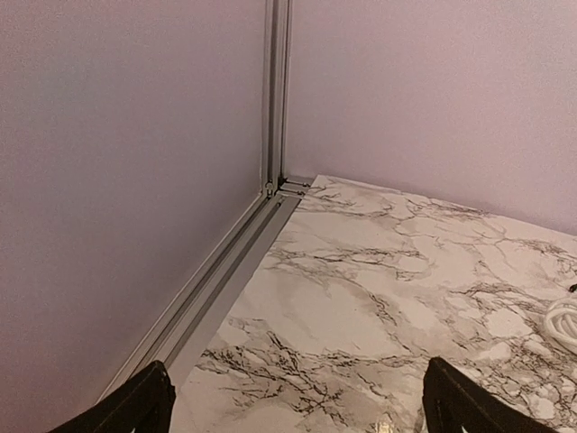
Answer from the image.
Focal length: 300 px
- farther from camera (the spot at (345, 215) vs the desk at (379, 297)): spot at (345, 215)
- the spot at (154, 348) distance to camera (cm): 23.2
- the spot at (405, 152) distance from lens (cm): 44.1
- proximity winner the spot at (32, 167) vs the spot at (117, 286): spot at (32, 167)
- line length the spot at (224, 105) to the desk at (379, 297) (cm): 26.9
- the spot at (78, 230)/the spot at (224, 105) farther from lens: spot at (224, 105)
